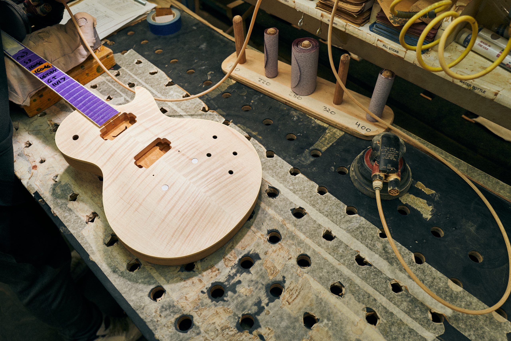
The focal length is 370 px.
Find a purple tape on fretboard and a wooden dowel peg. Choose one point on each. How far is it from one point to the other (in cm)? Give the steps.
Purple tape on fretboard: at (66, 87), depth ≈ 92.8 cm
Wooden dowel peg: at (343, 77), depth ≈ 93.8 cm
Difference across the image ≈ 70.6 cm
Depth difference = 93.8 - 92.8 = 1.0 cm
Distance = √(difference across the image² + depth difference²) = √(70.6² + 1.0²) = 70.6 cm
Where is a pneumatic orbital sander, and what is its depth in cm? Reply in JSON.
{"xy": [382, 168], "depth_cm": 76.3}
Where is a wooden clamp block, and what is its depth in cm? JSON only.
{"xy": [74, 72], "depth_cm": 104.6}
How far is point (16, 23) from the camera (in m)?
0.967
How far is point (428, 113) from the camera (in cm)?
127.0
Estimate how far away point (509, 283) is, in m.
0.716
